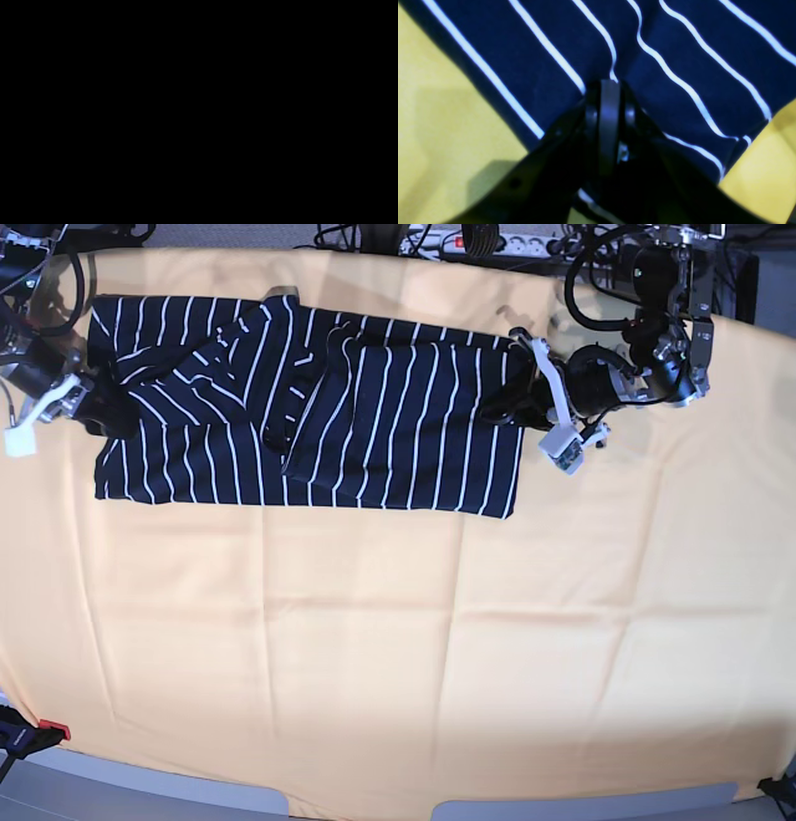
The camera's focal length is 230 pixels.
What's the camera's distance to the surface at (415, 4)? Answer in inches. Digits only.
4.2

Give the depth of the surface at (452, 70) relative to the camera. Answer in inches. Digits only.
4.3

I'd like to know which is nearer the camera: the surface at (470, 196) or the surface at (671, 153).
surface at (671, 153)

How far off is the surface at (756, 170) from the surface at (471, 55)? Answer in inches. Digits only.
7.3

